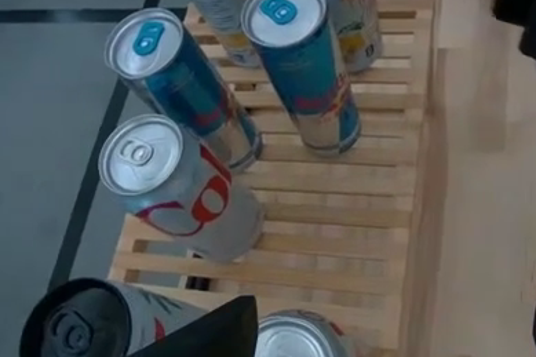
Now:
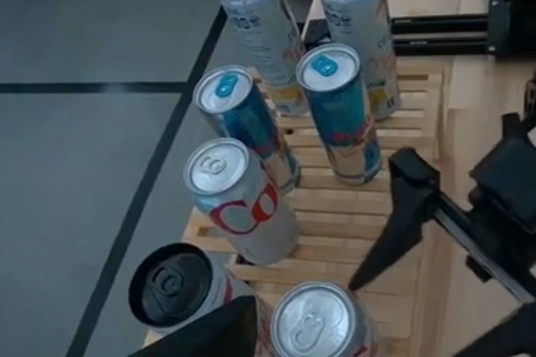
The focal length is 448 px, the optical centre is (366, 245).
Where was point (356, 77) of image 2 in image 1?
[322, 25]
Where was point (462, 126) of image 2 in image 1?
[452, 68]
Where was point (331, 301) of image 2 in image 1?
[302, 340]
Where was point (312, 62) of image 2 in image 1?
[261, 4]
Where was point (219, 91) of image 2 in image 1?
[139, 47]
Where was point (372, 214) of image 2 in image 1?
[350, 193]
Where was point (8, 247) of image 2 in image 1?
out of view
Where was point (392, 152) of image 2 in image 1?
[371, 115]
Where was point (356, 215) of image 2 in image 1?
[330, 195]
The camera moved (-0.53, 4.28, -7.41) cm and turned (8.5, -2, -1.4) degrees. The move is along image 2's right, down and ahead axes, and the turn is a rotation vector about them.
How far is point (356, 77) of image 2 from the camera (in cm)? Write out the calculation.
In image 1: (322, 25)
Lens distortion: small
With the camera's turn undone = (322, 25) rotated by (-8.5, 2, 1.4) degrees = (344, 102)
Shift in y = 102 - 77 = 25 px
Pixels from centre = 102 - 245 = -143 px
Depth = (focal length * move down - pixels from centre * move ahead) / shift = (448 * 4.28 - (-143) * (-7.41)) / 25 = (1917.44 - 1059.63) / 25 = 857.81 / 25 = 34.3 cm
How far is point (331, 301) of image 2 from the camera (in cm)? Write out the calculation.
In image 1: (302, 340)
Lens distortion: small
With the camera's turn undone = (302, 340) rotated by (-8.5, 2, 1.4) degrees = (312, 410)
Shift in y = 410 - 301 = 109 px
Pixels from centre = 410 - 245 = 165 px
Depth = (focal length * move down - pixels from centre * move ahead) / shift = (448 * 4.28 - 165 * (-7.41)) / 109 = (1917.44 - (-1222.65)) / 109 = 3140.09 / 109 = 28.8 cm
